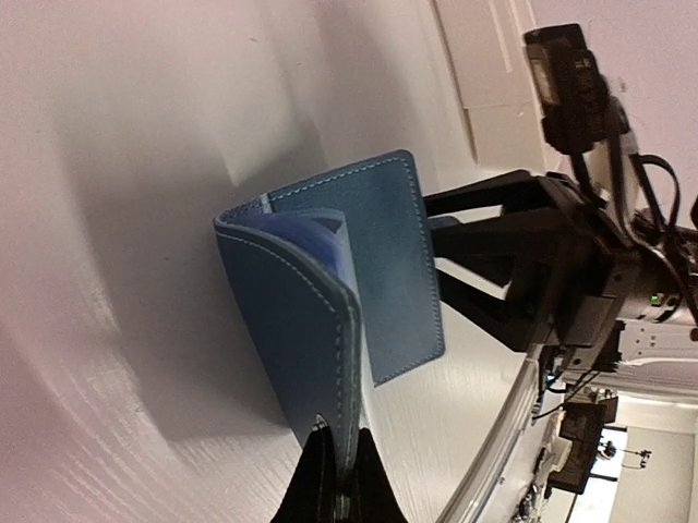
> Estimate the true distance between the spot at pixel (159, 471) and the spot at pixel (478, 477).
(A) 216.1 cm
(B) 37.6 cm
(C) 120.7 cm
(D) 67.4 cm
B
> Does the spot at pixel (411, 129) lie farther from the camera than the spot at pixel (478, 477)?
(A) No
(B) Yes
A
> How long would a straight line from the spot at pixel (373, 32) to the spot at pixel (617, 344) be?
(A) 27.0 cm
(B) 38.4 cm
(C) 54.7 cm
C
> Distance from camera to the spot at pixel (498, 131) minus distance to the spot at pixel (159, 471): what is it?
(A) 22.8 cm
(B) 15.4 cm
B
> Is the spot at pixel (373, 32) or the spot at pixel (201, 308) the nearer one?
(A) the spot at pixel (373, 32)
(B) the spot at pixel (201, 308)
B
